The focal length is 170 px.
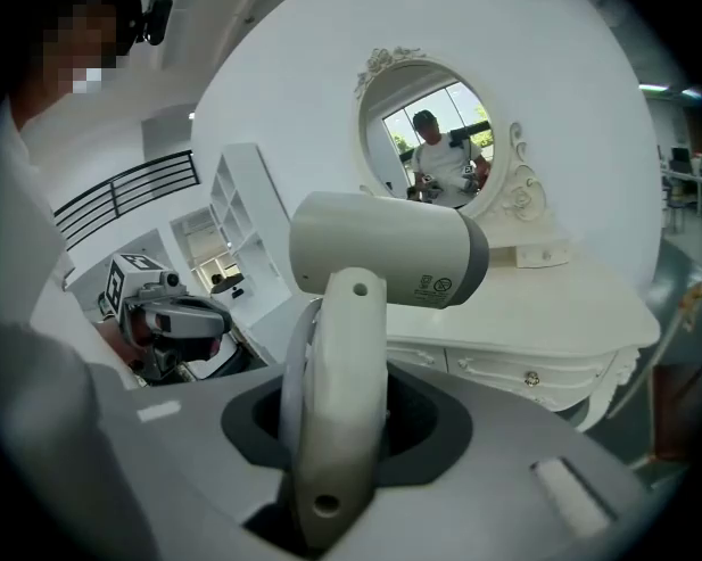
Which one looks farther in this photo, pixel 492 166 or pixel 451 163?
pixel 451 163

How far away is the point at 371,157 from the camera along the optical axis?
2.105 ft

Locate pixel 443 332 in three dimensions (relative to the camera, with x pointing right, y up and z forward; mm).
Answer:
(211, -120, 358)

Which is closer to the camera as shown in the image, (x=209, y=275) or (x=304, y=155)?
(x=304, y=155)

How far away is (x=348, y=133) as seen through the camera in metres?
0.59

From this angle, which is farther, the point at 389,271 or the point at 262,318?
the point at 262,318

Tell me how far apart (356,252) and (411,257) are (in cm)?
3.4

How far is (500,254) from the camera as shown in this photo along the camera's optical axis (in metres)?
0.47

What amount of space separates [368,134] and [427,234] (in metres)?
0.77

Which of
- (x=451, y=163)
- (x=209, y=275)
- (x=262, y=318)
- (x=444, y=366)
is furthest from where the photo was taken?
(x=209, y=275)

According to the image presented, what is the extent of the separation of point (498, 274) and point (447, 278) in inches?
19.58

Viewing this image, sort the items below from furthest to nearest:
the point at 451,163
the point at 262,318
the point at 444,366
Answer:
the point at 262,318 > the point at 451,163 > the point at 444,366

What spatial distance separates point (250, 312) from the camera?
121.4 centimetres

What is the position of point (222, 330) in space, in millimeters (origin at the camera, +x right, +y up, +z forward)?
(-138, -54, 155)

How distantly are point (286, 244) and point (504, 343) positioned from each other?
1262 millimetres

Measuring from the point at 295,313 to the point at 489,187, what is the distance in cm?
126.9

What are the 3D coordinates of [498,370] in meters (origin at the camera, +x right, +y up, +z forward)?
(0.336, -0.205, 0.293)

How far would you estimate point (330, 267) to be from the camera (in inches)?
4.18

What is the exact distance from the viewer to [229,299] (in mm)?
2015

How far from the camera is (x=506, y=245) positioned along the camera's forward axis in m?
0.40

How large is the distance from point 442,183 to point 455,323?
1.681 ft

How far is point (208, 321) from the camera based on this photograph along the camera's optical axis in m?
0.15

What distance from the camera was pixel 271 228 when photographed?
1108 millimetres
